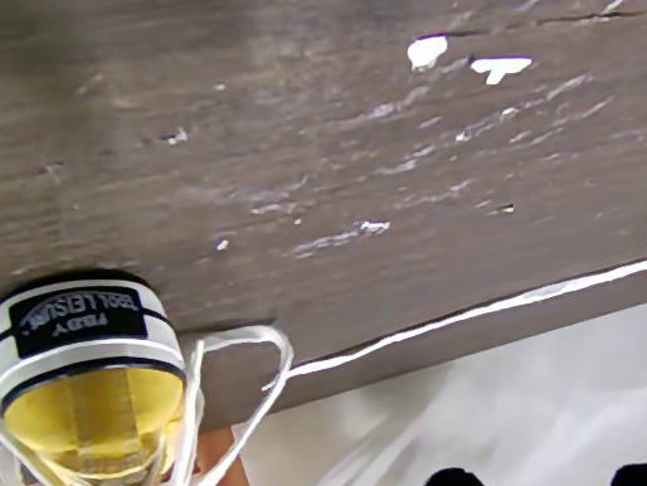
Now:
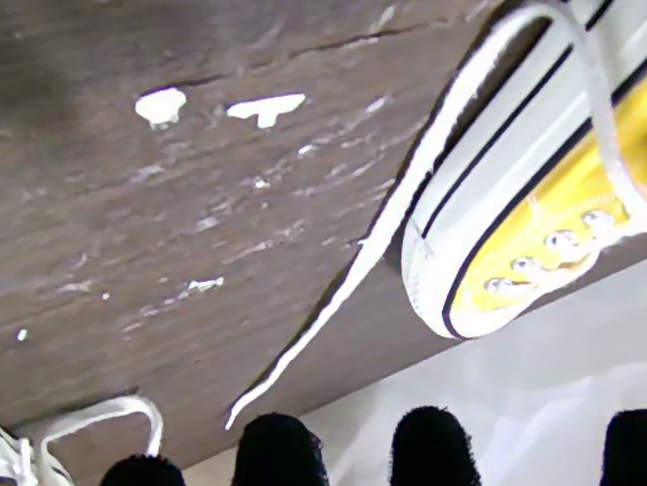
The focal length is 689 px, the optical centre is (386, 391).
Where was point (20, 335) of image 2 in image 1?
[221, 245]
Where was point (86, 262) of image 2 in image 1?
[302, 185]
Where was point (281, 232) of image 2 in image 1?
[452, 187]
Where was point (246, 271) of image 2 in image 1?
[408, 220]
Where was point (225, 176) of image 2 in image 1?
[438, 125]
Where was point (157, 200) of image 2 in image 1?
[380, 137]
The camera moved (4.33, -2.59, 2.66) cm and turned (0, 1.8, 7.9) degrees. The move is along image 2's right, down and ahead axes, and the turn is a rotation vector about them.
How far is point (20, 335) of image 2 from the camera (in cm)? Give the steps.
Match in image 1: (221, 245)
Lens distortion: small
Without the rotation = (221, 245) rotated by (0, -1.8, -7.9) degrees = (179, 270)
Shift in x = 179 - 20 = 159 px
Pixels from centre = 179 - 386 = -207 px
Depth = (focal length · move right - pixels from centre · move ahead) / shift = (689 · 4.33 - (-207) · 2.66) / 159 = (2983.37 - (-550.62)) / 159 = 3533.99 / 159 = 22.2 cm
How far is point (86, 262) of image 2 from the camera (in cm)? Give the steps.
Match in image 1: (302, 185)
Lens distortion: small
Without the rotation = (302, 185) rotated by (0, -1.8, -7.9) degrees = (252, 199)
Shift in x = 252 - 86 = 166 px
Pixels from centre = 252 - 386 = -134 px
Depth = (focal length · move right - pixels from centre · move ahead) / shift = (689 · 4.33 - (-134) · 2.66) / 166 = (2983.37 - (-356.44)) / 166 = 3339.81 / 166 = 20.1 cm
